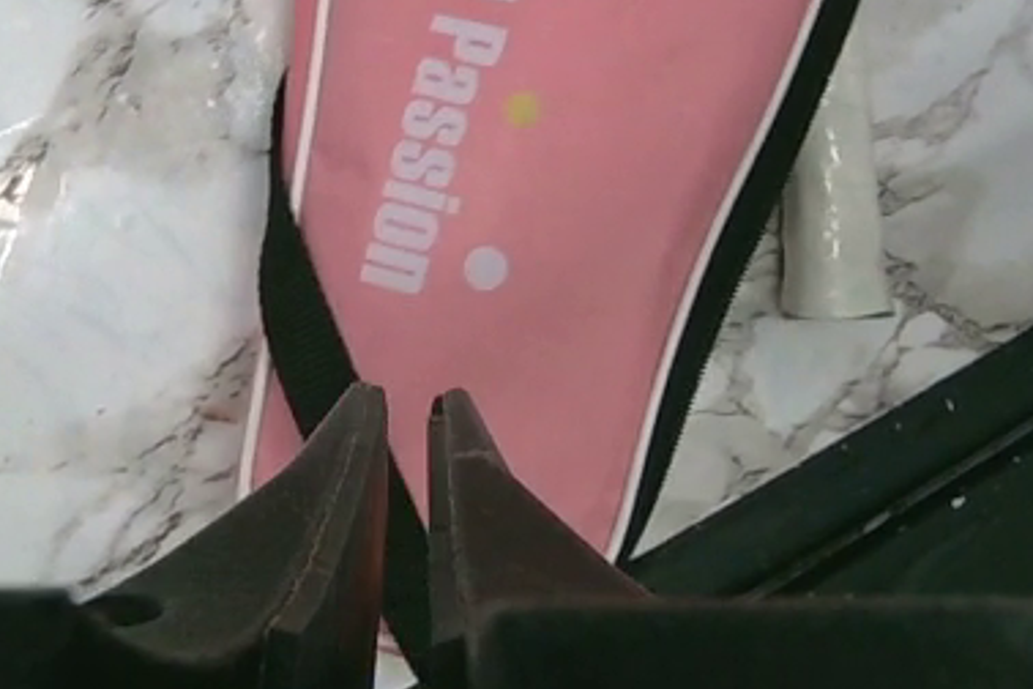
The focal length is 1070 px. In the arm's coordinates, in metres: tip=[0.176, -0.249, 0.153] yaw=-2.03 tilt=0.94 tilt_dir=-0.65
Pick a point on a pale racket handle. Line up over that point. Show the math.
Pale racket handle: at (837, 220)
Spot straight below the gripper: (309, 371)
Offset right in the picture: about 0.147 m
Offset up in the picture: about 0.040 m
Picture right, in the arm's axes = (cos(yaw), sin(yaw)) = (cos(-2.03), sin(-2.03)) = (-0.443, -0.896)
Picture up, in the arm's axes = (-sin(yaw), cos(yaw)) = (0.896, -0.443)
Move = offset right * picture right + offset up * picture up = 0.147 * (-0.443, -0.896) + 0.040 * (0.896, -0.443) = (-0.029, -0.149) m
Goal = tip + move = (0.176, -0.249) + (-0.029, -0.149) = (0.147, -0.398) m
Distance to move = sqrt((-0.029)^2 + (-0.149)^2) = 0.152 m
Lined up to begin with (within 0.02 m)? 0.152 >= 0.02, so no
